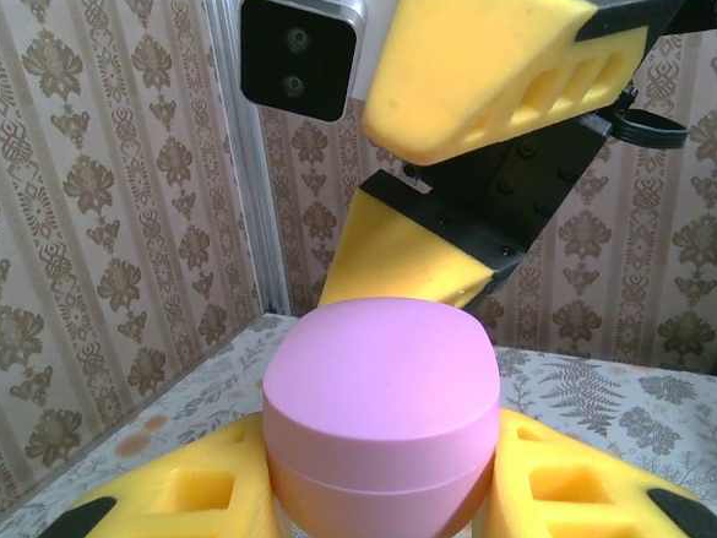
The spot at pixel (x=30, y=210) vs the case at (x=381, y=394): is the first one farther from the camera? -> Yes
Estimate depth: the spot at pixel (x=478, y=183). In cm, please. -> 17.0 centimetres
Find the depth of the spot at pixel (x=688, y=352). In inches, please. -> 25.6 inches
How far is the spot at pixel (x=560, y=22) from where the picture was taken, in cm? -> 7.5 centimetres
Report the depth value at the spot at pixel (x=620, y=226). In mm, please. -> 626 millimetres
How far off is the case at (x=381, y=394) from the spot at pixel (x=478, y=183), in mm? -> 117 millimetres
